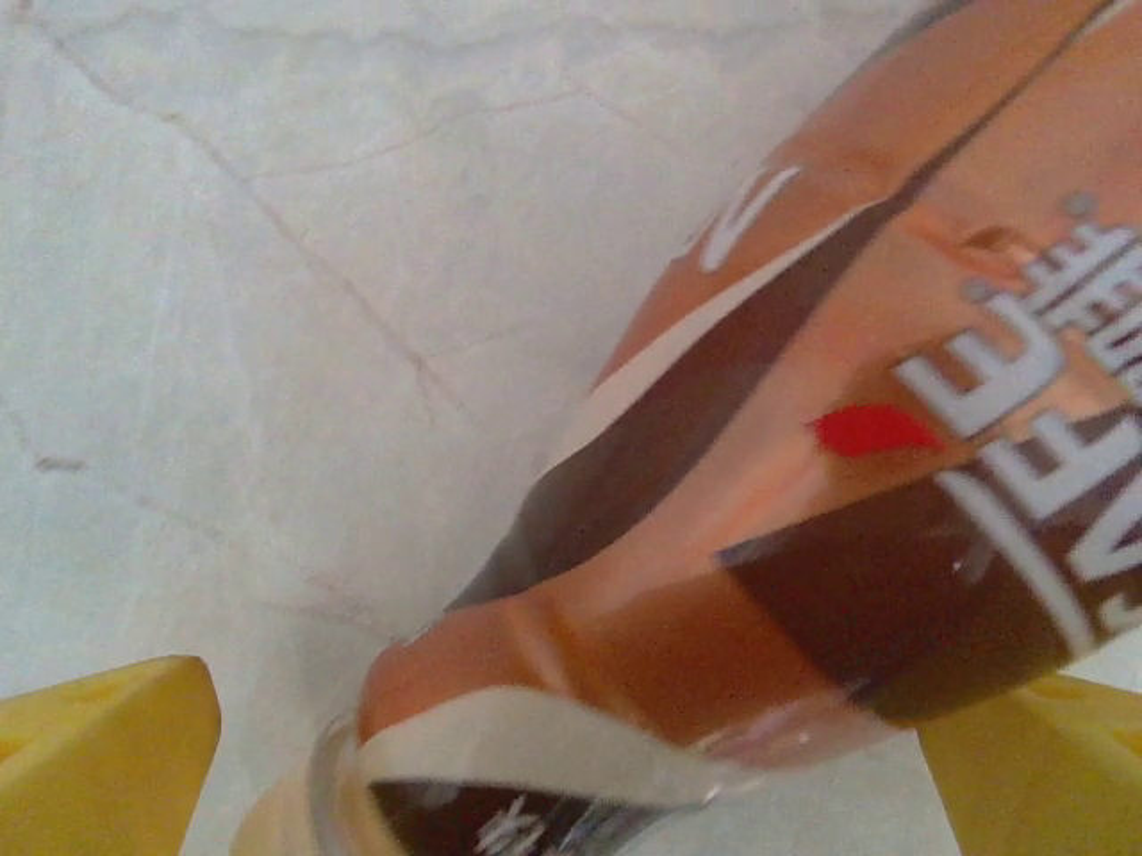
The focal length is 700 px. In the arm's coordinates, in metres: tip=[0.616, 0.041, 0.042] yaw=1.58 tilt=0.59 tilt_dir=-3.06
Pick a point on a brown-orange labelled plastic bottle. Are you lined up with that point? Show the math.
Brown-orange labelled plastic bottle: at (768, 537)
Going straight down, the gripper lands at: (566, 695)
Error right in the image ≈ 0.017 m
Error up in the image ≈ 0.022 m
Image right, in the arm's axes = (cos(yaw), sin(yaw)) = (cos(1.58), sin(1.58)) = (-0.009, 1.000)
Image up, in the arm's axes = (-sin(yaw), cos(yaw)) = (-1.000, -0.009)
Move = error right × image right + error up × image up = 0.017 × (-0.009, 1.000) + 0.022 × (-1.000, -0.009) = (-0.022, 0.017) m
Goal = tip + move = (0.616, 0.041) + (-0.022, 0.017) = (0.594, 0.058) m
Length of the move = √((-0.022)² + 0.017²) = 0.028 m
Lined up (within 0.02 m)? 0.028 ≥ 0.02, so no
